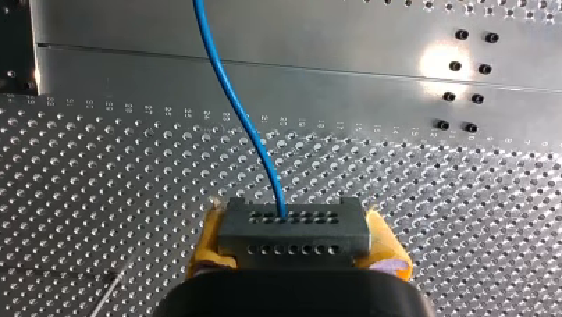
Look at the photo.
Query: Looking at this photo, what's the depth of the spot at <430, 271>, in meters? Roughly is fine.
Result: That's 0.49 m.
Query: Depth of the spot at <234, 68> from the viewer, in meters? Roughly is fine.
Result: Roughly 0.42 m.
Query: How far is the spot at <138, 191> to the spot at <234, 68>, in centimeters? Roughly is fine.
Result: That's roughly 17 cm.
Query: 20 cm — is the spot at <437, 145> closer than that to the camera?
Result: no
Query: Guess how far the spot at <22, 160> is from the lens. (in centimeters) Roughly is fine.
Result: About 45 cm from the camera.
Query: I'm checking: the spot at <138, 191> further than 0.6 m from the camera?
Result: no
